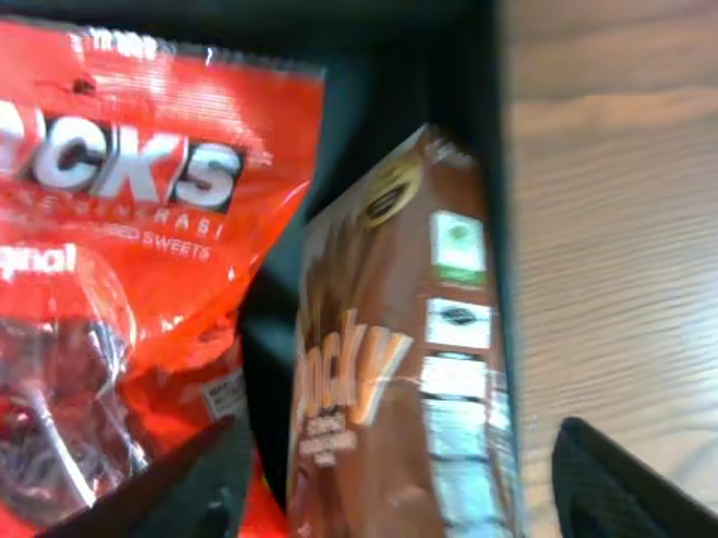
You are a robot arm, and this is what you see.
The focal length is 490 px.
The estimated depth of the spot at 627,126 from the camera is 21.5 cm.
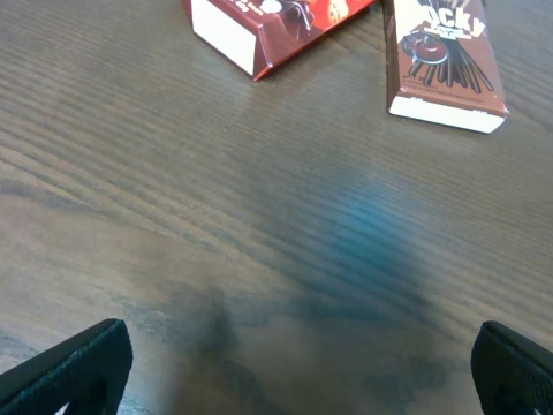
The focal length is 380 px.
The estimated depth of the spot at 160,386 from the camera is 16.0 cm.
